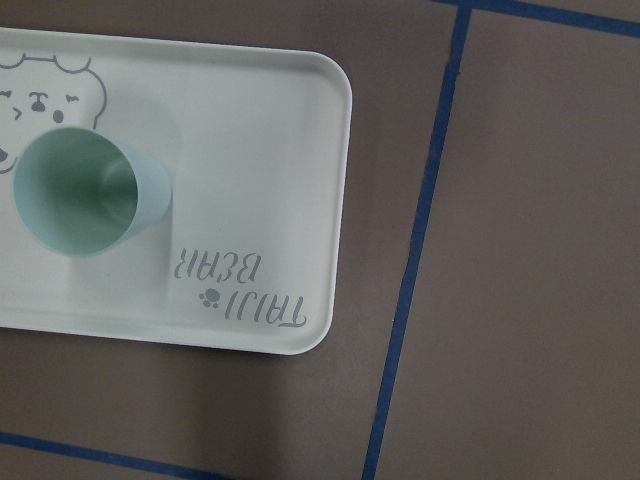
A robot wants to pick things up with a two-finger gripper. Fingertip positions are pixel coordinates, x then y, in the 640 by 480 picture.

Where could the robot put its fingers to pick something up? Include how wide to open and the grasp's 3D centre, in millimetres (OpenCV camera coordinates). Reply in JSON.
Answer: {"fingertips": [[86, 120], [98, 260]], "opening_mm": 90, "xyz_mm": [-147, -30, 297]}

